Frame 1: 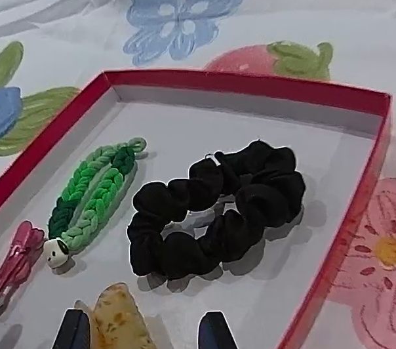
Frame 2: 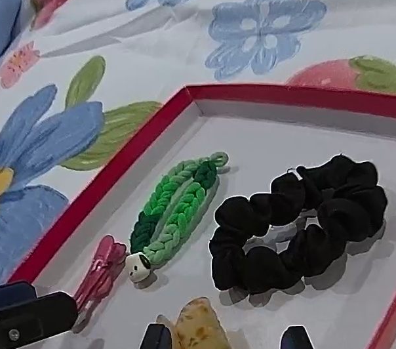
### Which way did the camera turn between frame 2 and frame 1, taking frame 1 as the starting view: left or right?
Left.

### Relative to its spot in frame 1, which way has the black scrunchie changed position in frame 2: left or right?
Right.

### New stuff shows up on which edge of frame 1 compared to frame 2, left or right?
Right.

